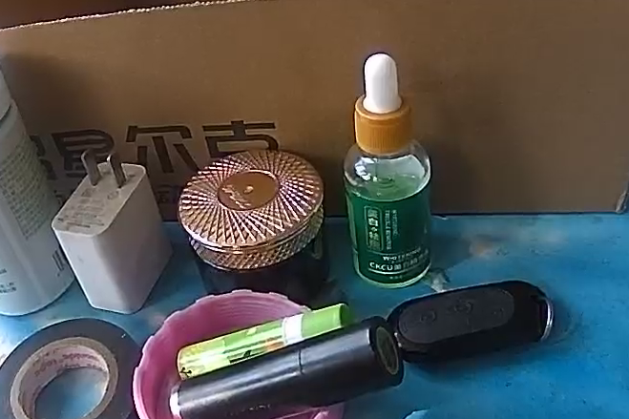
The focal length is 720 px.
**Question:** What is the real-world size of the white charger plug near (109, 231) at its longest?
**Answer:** 7.0 cm

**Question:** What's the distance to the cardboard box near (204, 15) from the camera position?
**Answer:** 25.8 cm

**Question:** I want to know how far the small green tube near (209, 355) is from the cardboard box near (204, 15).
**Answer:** 12.8 cm

